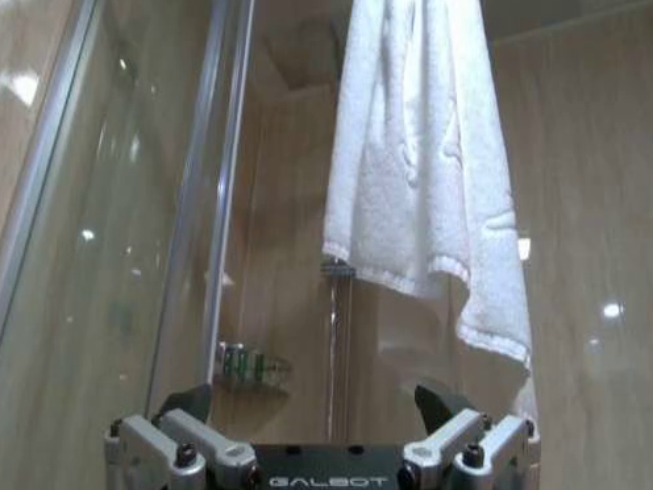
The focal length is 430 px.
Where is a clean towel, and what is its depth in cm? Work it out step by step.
Pixel: (417, 202)
Endpoints: (332, 167), (503, 143)
Span in pixels = √((503 - 332)² + (167 - 143)²) = 173 px
Real span ≈ 25.4 cm
Depth = focal length × real span / span in pixels = 430 × 25.4 / 173 = 63.1 cm
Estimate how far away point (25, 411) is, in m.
0.678
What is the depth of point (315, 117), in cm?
180.3
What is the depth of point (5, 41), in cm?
83.6
